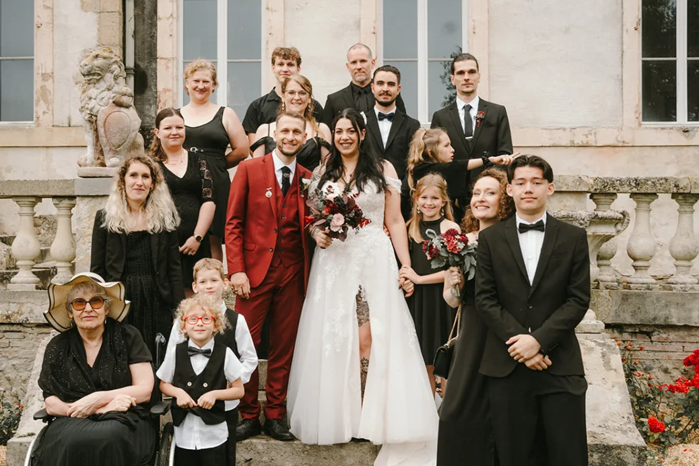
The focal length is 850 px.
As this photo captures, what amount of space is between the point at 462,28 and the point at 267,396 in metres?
6.70

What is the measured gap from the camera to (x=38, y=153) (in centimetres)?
1020

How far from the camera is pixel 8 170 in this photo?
33.4 feet

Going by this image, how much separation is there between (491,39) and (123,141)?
5597 mm

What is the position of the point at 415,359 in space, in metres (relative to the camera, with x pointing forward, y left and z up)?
(5.07, -0.39, -0.76)

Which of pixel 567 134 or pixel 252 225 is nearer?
pixel 252 225

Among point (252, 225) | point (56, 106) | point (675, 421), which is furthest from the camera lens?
point (56, 106)

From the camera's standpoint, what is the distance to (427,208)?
5367mm

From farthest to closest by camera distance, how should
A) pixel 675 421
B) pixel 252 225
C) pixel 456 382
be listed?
pixel 675 421 → pixel 252 225 → pixel 456 382

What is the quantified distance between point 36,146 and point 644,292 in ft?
23.3

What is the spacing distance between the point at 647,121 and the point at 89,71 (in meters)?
7.12

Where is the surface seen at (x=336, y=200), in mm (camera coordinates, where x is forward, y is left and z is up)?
(5053, 79, 192)

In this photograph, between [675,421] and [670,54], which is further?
[670,54]

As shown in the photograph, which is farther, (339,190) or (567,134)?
(567,134)

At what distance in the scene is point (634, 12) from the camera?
34.1 ft

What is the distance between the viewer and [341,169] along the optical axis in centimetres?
524

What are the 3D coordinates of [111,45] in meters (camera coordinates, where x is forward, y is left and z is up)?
(10.08, 2.82, 2.22)

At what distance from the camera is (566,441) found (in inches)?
155

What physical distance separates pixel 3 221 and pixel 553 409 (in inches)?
309

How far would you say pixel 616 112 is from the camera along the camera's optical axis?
10.4 meters

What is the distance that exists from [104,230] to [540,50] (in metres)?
6.94

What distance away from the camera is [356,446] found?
5196 millimetres

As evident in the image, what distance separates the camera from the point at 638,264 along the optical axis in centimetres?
707
